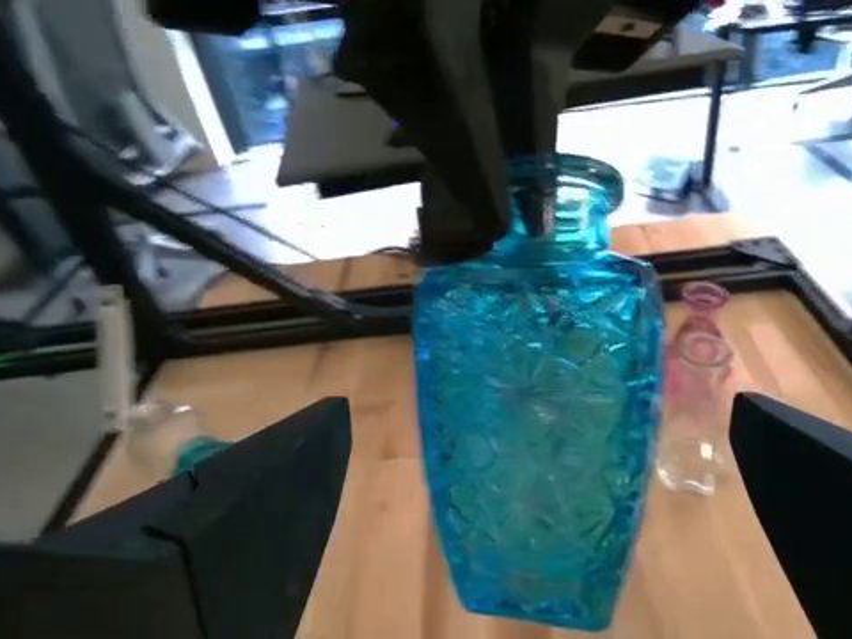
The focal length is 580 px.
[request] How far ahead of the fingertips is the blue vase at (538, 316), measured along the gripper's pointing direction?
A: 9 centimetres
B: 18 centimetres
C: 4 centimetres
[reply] C
